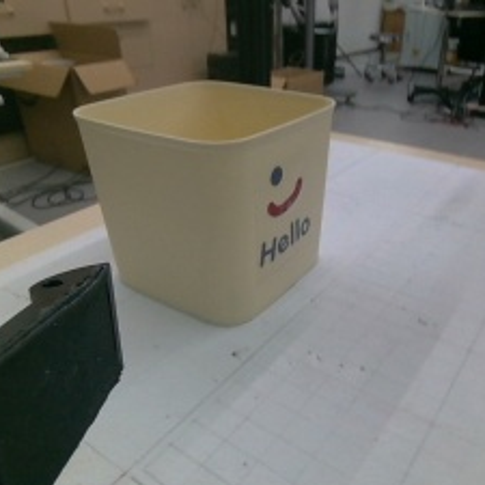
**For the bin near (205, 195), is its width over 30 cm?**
No.

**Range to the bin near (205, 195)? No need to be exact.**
Somewhere near 0.30 m.

